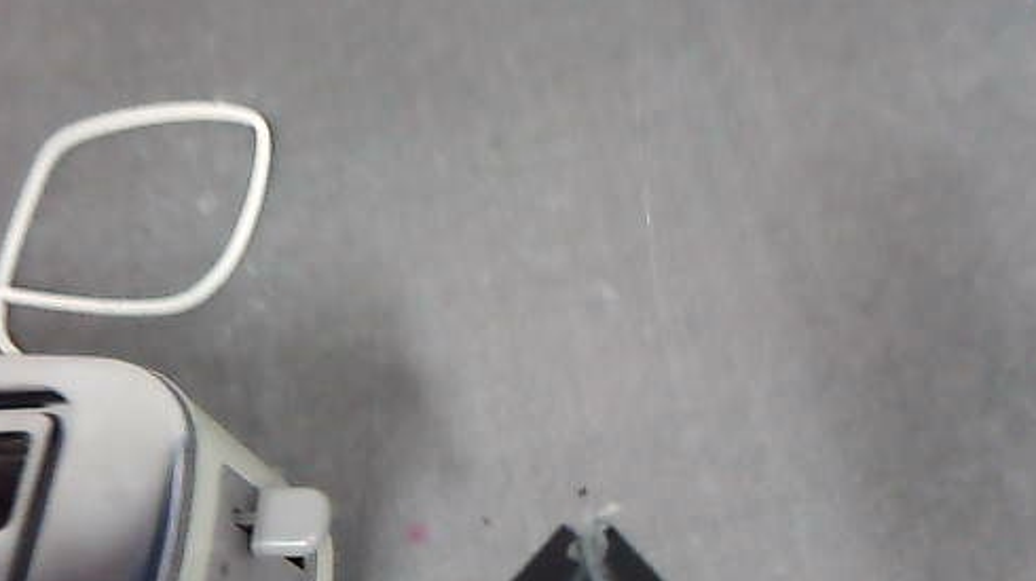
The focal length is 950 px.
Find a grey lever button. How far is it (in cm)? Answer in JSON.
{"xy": [284, 522], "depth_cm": 36.7}
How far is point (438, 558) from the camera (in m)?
0.490
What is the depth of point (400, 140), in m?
0.605
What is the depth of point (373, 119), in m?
0.614
